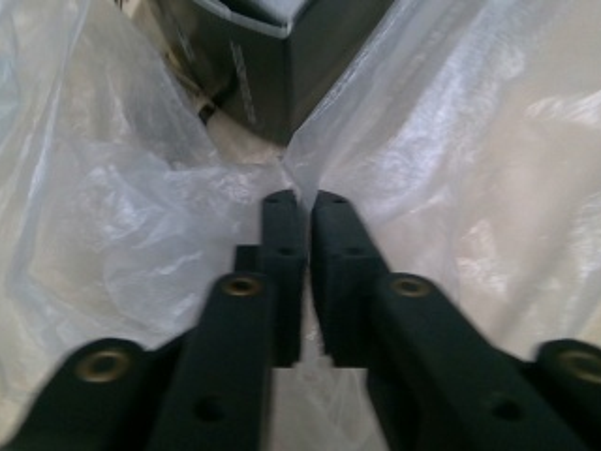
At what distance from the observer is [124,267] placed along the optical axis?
10.9cm

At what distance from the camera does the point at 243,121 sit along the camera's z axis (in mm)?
120

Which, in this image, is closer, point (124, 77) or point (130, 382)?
point (130, 382)

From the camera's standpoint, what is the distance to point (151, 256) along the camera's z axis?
11.0 centimetres

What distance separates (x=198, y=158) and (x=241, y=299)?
0.215 ft

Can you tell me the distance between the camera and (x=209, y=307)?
2.63 inches

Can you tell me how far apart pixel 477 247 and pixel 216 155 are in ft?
0.25

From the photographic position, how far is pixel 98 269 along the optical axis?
4.30 inches

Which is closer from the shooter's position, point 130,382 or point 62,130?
point 130,382

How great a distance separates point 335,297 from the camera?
0.08 m

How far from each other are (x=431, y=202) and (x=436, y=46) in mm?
48

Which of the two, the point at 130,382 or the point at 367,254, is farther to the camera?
the point at 367,254

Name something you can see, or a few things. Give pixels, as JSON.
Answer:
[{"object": "black box", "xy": [271, 64]}]

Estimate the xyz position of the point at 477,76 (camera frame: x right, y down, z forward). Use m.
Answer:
(0.053, -0.045, 0.125)

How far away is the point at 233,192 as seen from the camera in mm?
116

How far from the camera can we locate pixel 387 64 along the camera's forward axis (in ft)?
0.39

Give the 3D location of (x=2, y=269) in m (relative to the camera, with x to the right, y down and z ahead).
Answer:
(-0.085, 0.013, 0.110)
